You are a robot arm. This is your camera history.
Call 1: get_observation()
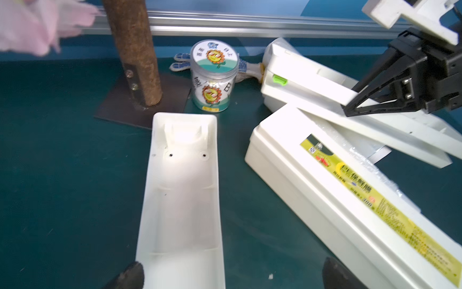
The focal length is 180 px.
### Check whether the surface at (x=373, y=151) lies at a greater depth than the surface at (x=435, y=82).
yes

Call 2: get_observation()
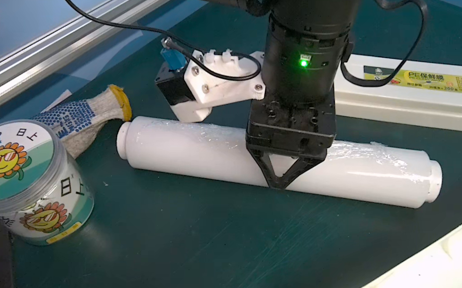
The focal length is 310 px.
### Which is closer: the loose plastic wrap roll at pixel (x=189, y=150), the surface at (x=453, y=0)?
the loose plastic wrap roll at pixel (x=189, y=150)

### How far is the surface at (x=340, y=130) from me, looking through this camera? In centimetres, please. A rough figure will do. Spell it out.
thirty-six centimetres

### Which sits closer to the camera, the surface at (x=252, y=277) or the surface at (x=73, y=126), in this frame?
the surface at (x=252, y=277)

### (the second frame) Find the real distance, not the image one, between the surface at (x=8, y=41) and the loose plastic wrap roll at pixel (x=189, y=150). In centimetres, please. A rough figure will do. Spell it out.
twenty-four centimetres

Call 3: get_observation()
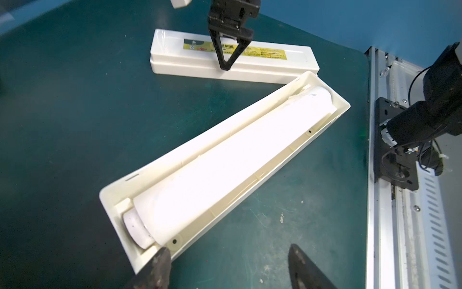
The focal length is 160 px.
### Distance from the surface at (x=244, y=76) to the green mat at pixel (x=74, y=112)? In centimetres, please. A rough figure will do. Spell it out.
twenty-nine centimetres

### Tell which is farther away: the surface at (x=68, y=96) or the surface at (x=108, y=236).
the surface at (x=68, y=96)

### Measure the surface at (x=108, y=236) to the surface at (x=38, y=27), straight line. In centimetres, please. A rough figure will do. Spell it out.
forty-one centimetres

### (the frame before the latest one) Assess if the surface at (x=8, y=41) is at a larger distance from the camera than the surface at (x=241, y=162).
yes

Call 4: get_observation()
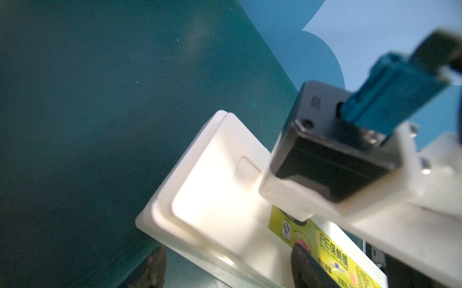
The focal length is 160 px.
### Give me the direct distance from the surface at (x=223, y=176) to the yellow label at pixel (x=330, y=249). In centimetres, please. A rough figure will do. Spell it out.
ten centimetres

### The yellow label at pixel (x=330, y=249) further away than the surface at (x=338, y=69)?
no

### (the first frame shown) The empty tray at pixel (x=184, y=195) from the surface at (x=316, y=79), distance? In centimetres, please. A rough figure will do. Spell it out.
twenty-four centimetres

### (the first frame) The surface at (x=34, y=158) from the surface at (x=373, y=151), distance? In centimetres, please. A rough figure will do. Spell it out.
fifty-two centimetres

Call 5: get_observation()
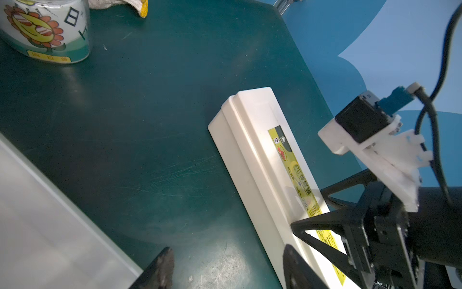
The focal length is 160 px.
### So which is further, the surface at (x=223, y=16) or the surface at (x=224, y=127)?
the surface at (x=223, y=16)

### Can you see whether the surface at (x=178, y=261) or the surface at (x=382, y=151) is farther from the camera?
the surface at (x=178, y=261)

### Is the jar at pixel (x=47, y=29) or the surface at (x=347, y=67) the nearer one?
the jar at pixel (x=47, y=29)

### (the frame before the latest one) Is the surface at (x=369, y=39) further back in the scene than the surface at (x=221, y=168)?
yes

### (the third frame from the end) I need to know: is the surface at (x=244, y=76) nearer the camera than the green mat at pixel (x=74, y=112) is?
no

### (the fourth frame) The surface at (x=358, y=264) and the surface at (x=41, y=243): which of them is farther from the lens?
the surface at (x=358, y=264)

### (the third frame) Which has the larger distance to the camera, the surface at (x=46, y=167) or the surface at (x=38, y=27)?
the surface at (x=38, y=27)

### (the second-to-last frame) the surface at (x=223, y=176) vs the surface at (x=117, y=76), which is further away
the surface at (x=117, y=76)

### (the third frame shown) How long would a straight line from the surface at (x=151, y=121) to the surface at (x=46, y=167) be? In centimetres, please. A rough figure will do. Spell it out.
fourteen centimetres

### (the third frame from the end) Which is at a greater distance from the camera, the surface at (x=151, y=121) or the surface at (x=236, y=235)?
the surface at (x=151, y=121)

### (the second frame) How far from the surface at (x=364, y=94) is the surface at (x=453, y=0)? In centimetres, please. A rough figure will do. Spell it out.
thirty-two centimetres

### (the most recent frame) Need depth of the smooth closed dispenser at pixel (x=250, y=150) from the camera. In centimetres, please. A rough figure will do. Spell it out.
twenty-two centimetres

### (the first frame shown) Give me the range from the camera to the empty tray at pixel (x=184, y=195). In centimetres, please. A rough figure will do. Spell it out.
twenty-six centimetres

